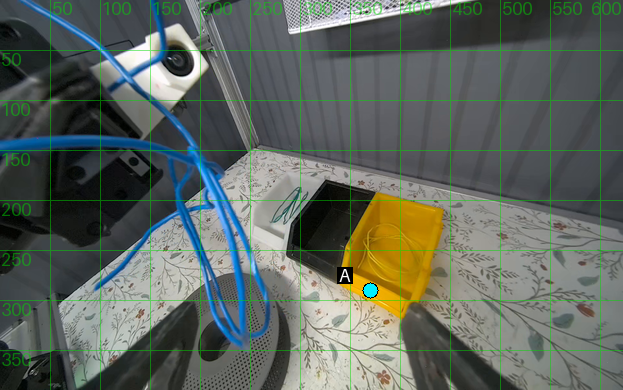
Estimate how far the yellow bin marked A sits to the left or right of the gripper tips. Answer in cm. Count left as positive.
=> -11.7
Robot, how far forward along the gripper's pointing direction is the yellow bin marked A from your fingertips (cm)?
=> 18.3
